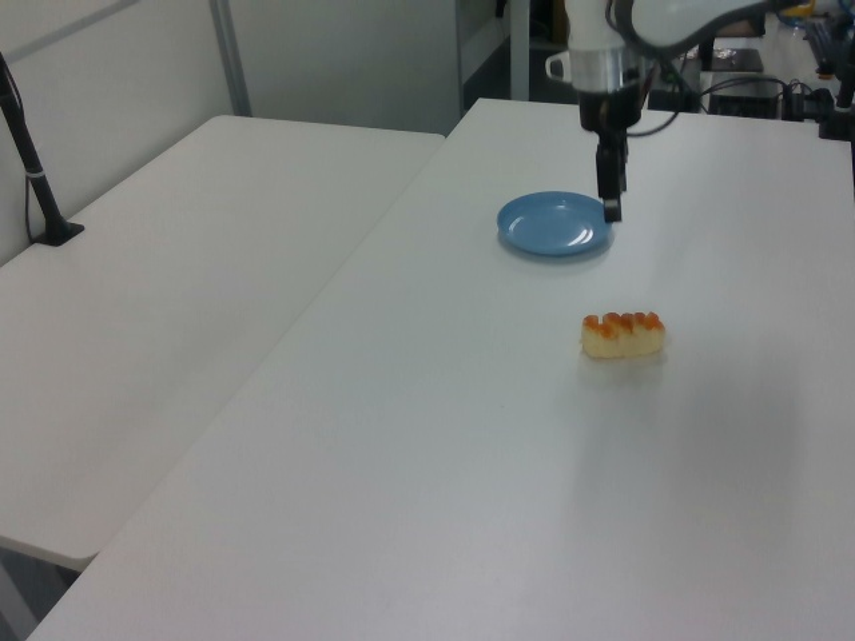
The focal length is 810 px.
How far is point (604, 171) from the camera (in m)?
0.99
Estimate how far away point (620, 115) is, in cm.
99.0
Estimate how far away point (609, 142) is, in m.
1.01
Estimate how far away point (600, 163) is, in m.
0.99
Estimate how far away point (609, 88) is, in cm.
97.8
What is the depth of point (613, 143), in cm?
100.6
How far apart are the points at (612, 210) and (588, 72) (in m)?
0.17
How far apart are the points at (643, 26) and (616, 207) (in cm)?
25.8
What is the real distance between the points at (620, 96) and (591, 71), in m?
0.05
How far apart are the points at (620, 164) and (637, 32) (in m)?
0.21
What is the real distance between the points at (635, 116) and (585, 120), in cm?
6.0
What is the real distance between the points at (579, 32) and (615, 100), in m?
0.09
